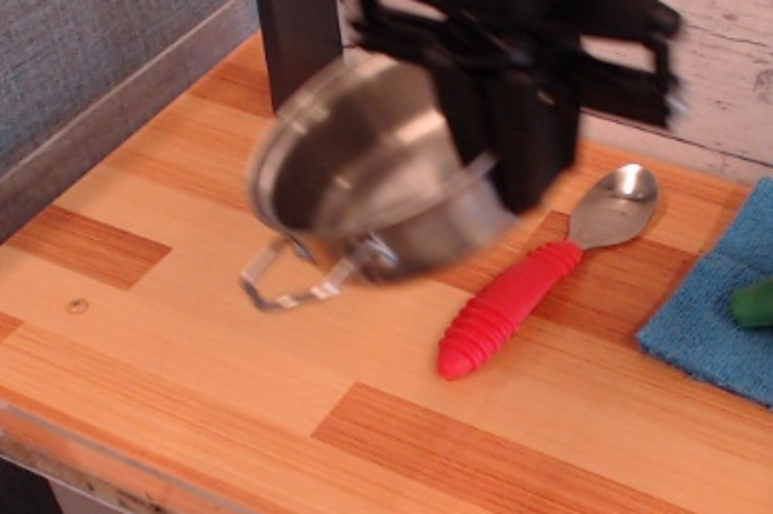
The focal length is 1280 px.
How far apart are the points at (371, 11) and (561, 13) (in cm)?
6.7
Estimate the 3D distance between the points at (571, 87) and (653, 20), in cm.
3.2
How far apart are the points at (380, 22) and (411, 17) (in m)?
0.009
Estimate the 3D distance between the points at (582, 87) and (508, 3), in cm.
3.1
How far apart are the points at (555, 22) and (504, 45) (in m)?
0.03
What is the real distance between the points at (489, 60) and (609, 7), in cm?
4.1
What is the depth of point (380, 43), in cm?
36.6
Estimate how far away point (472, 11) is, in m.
0.33
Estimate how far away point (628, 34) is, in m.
0.32
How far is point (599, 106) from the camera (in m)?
0.34
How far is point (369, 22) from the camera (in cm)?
36.3
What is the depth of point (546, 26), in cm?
32.3
